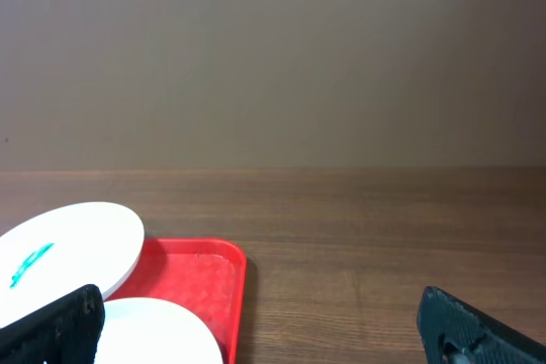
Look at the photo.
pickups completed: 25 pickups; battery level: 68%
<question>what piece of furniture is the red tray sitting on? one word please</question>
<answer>table</answer>
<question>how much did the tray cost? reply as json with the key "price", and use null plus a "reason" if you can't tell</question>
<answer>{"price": null, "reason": "can't tell the cost from a photo"}</answer>
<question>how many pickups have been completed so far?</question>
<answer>25 pickups have been completed so far.</answer>
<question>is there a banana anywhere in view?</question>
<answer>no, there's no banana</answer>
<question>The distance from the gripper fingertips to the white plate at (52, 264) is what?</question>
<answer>37.5 cm.</answer>
